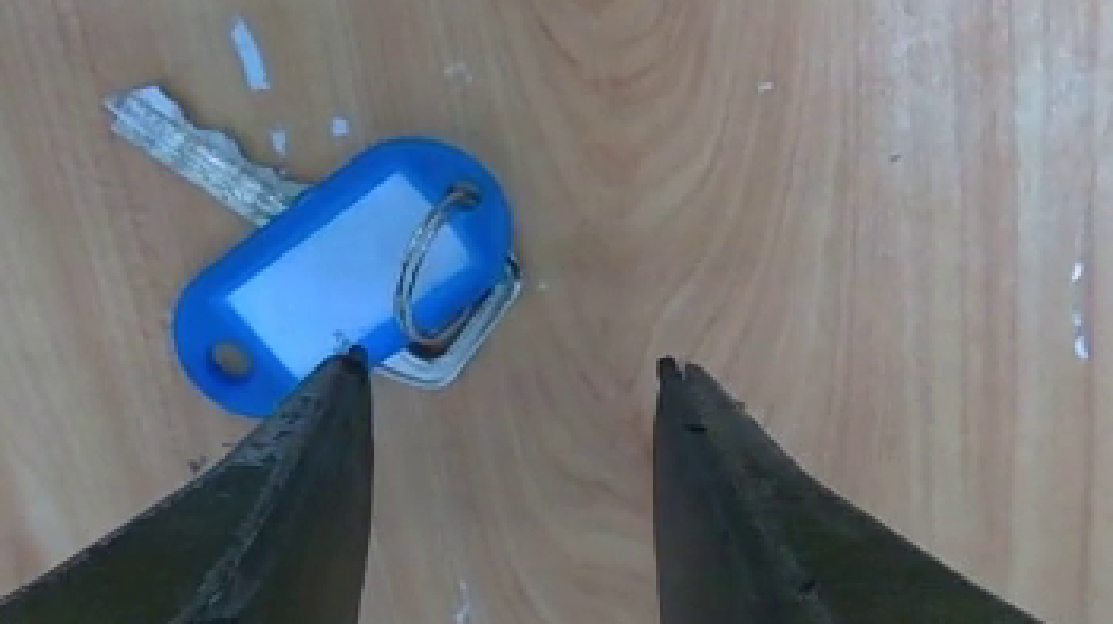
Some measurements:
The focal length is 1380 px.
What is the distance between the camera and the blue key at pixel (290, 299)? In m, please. approx. 0.16 m
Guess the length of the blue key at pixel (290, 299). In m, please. approx. 0.05 m
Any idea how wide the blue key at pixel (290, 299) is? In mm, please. approx. 22 mm
